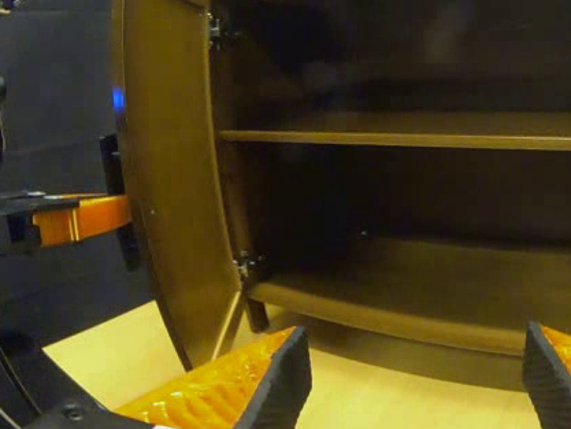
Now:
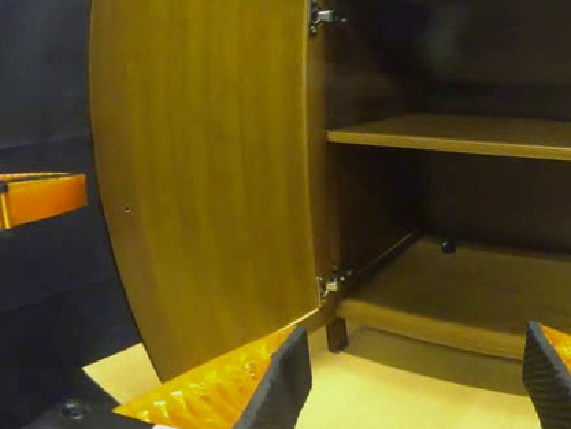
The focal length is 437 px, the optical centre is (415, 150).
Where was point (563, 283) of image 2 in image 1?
[469, 266]
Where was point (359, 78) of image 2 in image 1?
[264, 83]
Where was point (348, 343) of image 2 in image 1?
[269, 325]
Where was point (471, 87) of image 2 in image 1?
[379, 85]
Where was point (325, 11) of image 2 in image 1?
[215, 28]
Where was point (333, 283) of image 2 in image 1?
[244, 267]
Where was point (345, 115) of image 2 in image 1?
[251, 117]
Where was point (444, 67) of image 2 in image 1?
[353, 68]
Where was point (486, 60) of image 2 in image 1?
[390, 59]
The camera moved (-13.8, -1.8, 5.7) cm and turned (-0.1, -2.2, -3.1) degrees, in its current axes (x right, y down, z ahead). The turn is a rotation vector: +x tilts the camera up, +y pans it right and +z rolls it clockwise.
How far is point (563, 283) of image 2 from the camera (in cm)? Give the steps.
Same point in image 1: (469, 266)
Lens distortion: too large to triangulate
Depth by eye ≈ 67.6 cm
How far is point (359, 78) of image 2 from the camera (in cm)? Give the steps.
Same point in image 1: (264, 83)
Lens distortion: too large to triangulate
Depth by eye ≈ 61.9 cm
